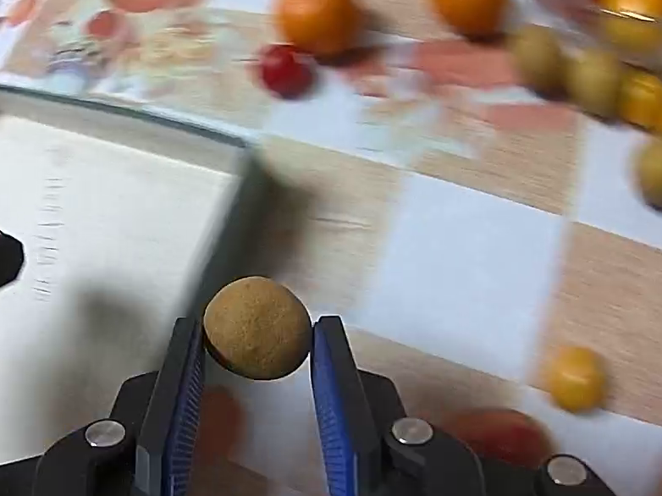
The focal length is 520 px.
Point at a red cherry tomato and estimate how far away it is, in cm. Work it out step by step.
Position in the image: (284, 70)
Edges: (285, 44), (285, 97)
Apparent size = 97 - 44 = 53 px
True size ≈ 2.3 cm
Distance = focal length · true size / apparent size = 520 · 2.3 / 53 = 22.6 cm
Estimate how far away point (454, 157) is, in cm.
19.4
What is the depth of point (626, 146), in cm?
17.0
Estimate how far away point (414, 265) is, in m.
0.184
